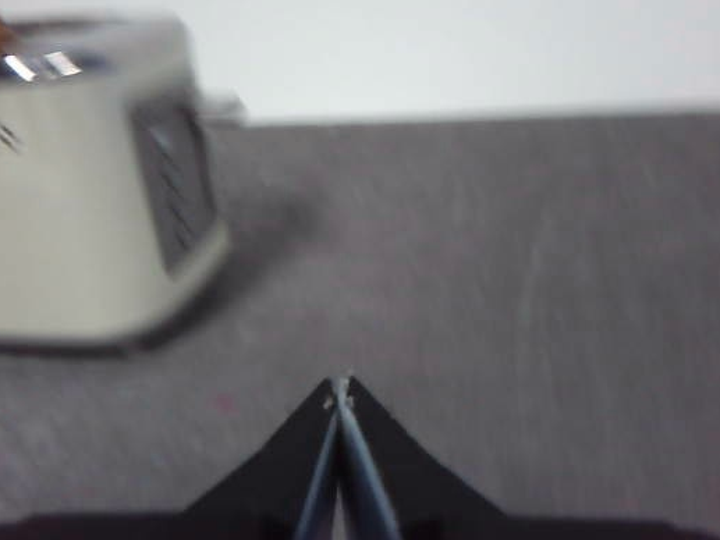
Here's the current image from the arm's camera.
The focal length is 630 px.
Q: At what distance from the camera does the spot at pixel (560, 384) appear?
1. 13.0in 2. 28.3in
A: 1
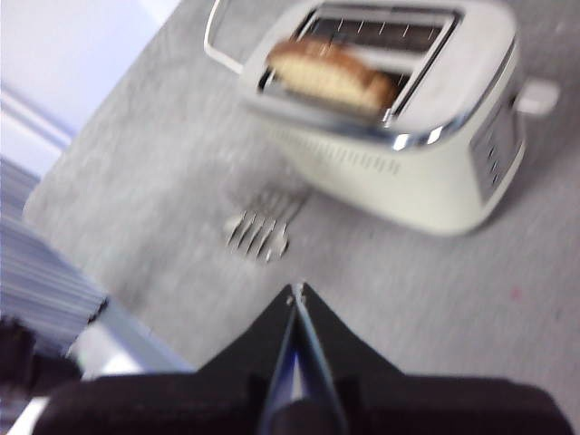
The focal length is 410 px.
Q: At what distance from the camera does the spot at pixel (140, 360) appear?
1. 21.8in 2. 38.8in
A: 1
